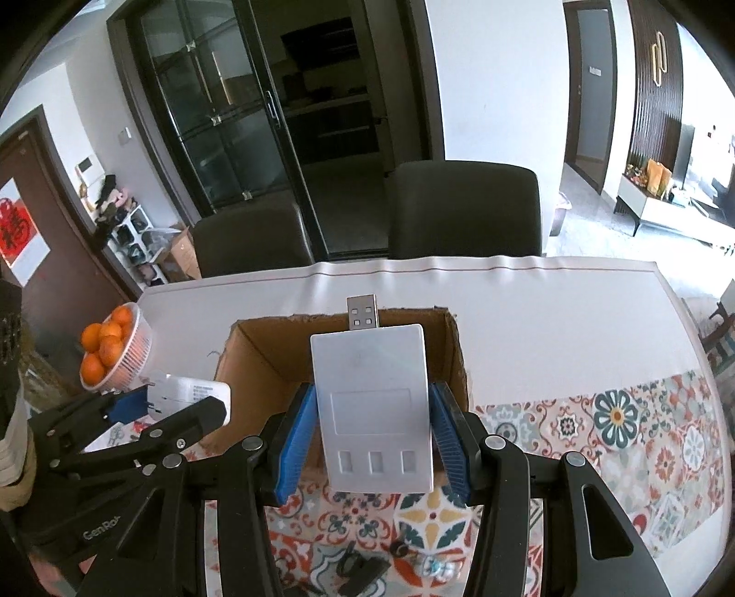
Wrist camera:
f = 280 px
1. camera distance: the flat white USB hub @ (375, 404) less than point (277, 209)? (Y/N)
Y
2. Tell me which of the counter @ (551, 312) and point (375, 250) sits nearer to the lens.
The counter @ (551, 312)
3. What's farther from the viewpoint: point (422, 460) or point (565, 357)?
Point (565, 357)
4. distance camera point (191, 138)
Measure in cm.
113.3 cm
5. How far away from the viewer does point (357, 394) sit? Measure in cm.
11.4 cm
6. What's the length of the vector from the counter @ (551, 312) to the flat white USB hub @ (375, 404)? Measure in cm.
42.4 cm
